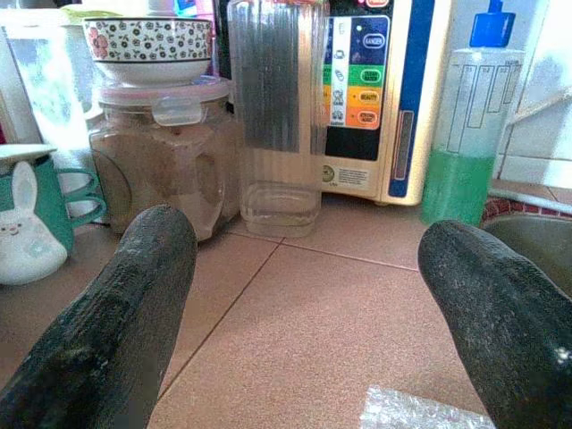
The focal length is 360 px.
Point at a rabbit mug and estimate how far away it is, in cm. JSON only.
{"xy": [37, 225], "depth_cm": 28.0}
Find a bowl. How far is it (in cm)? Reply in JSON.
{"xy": [146, 51], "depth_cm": 27.4}
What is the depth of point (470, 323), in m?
0.08
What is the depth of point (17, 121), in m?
0.48
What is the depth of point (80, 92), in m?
0.33
